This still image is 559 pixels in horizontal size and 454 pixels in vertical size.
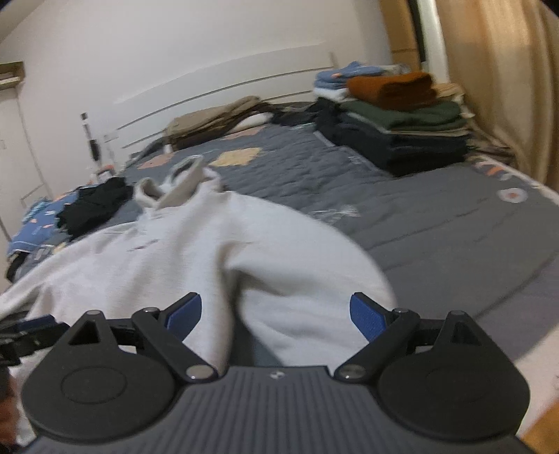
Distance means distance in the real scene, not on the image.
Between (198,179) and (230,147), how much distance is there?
0.618 m

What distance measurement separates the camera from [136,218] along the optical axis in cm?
69.1

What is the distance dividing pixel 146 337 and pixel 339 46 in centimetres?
210.6

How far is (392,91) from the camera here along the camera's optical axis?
18.80 inches

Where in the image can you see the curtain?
(496,87)

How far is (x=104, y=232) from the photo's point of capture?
0.573 meters

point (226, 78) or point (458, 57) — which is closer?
point (458, 57)

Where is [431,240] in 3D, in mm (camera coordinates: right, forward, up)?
(226, 334, -8)

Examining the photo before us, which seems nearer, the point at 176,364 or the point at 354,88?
the point at 176,364

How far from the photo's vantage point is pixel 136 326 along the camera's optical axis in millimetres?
81

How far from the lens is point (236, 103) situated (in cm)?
146.9

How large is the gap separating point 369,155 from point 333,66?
1.465 meters

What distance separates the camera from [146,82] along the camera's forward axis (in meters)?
1.546

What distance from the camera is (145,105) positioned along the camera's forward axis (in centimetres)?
160.2

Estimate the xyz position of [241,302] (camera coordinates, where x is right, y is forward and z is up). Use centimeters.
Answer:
(-4.2, 30.4, -8.2)

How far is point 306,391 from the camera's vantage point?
1.89 inches

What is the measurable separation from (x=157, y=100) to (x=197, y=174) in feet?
4.831

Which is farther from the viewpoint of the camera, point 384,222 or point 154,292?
point 384,222
